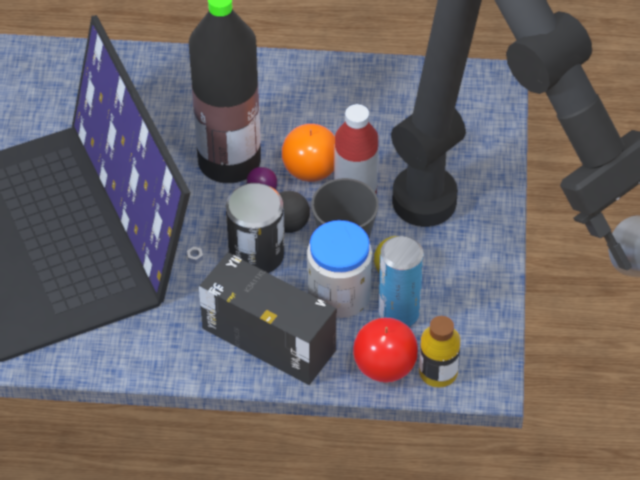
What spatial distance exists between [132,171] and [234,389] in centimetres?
31.9

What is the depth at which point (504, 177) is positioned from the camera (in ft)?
9.127

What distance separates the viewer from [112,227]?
2.714 metres

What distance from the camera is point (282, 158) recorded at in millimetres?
2758

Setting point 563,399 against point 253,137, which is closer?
point 253,137

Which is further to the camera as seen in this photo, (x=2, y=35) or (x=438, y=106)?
(x=2, y=35)

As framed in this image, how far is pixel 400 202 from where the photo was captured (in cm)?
271.2

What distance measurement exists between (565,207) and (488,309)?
126.4cm

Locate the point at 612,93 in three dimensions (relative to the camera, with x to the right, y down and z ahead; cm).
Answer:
(58.4, -29.3, 405.4)

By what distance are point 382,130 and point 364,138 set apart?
0.183 metres

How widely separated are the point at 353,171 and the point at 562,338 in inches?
43.35

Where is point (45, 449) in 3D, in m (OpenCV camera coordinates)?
(-0.479, 0.365, 3.539)

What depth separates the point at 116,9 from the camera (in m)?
4.204

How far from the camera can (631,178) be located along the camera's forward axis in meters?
2.346

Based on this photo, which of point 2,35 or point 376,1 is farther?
point 376,1

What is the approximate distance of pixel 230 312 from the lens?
2553 millimetres

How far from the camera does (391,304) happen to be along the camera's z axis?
2.582m
